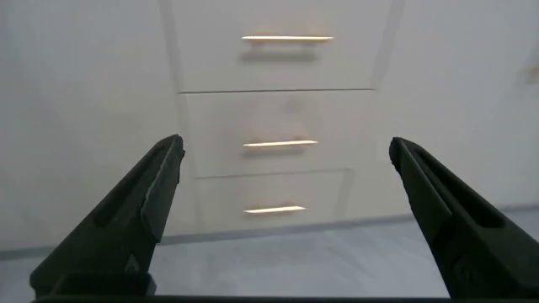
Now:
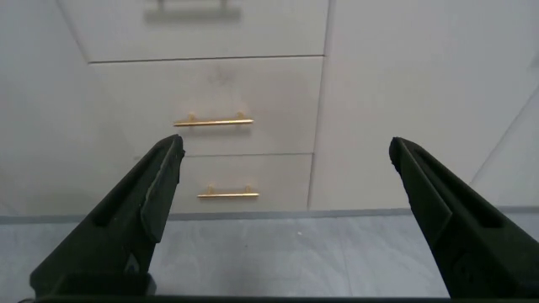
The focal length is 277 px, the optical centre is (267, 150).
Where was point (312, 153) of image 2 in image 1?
[347, 169]
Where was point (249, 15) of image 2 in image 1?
[324, 58]
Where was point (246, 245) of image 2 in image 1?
[287, 257]
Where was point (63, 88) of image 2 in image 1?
[150, 116]
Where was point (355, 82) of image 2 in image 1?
[391, 109]
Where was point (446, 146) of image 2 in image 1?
[449, 158]
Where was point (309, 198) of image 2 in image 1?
[338, 210]
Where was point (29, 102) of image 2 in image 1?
[111, 129]
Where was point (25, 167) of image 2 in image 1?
[79, 194]
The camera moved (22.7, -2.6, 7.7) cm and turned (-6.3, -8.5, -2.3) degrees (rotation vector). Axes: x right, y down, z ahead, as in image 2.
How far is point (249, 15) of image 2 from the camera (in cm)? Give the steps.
Same point in image 1: (324, 58)
Lens distortion: small
With the camera's turn undone = (324, 58) rotated by (6.3, 8.5, 2.3) degrees = (377, 21)
Parallax in x = 377 − 249 = 128 px
Pixels from centre = 377 − 267 = 110 px
Depth = (focal length × move right − pixels from centre × move ahead) ÷ parallax = (277 × 22.7 − 110 × 7.7) ÷ 128 = (6287.9 − 847) ÷ 128 = 5440.9 ÷ 128 = 42.5 cm
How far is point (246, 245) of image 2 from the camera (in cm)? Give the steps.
Same point in image 1: (287, 257)
Lens distortion: small
With the camera's turn undone = (287, 257) rotated by (6.3, 8.5, 2.3) degrees = (324, 227)
Parallax in x = 324 − 246 = 78 px
Pixels from centre = 324 − 267 = 57 px
Depth = (focal length × move right − pixels from centre × move ahead) ÷ parallax = (277 × 22.7 − 57 × 7.7) ÷ 78 = (6287.9 − 438.9) ÷ 78 = 5849 ÷ 78 = 75.0 cm
